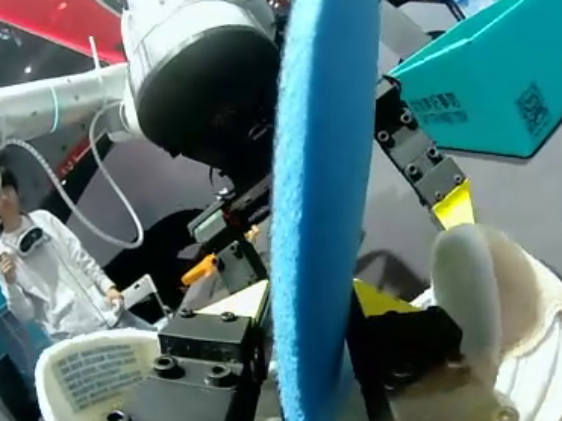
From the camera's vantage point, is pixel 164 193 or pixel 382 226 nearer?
pixel 382 226

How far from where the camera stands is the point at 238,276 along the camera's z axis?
0.549 ft

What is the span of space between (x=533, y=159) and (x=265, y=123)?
283 mm

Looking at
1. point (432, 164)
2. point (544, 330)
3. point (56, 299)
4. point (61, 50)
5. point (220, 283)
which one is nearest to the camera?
point (544, 330)

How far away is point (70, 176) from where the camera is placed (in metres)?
2.618

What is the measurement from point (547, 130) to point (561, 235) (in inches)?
6.25

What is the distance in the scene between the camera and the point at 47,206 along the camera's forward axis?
8.761 feet

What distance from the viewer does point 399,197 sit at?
44.0cm

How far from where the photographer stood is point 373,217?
0.444 meters

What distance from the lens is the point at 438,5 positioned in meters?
2.234

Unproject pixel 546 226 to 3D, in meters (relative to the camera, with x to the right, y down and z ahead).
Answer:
(0.200, 0.020, 0.185)

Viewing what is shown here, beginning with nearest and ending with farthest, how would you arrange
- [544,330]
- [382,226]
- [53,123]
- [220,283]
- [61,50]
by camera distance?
1. [544,330]
2. [382,226]
3. [53,123]
4. [220,283]
5. [61,50]

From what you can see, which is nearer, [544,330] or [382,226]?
[544,330]

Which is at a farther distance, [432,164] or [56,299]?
[56,299]

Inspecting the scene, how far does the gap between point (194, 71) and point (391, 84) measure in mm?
88

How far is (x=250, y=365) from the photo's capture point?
0.267ft

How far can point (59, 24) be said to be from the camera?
13.871 ft

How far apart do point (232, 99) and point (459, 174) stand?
0.101 meters

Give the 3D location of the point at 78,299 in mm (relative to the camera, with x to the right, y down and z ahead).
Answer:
(-925, 431, 1220)

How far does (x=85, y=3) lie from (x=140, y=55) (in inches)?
263.96

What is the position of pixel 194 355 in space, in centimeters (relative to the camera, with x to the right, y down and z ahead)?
(-2.4, 4.0, 8.0)

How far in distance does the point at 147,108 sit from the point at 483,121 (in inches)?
13.48

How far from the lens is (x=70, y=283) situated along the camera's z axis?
122.5 centimetres
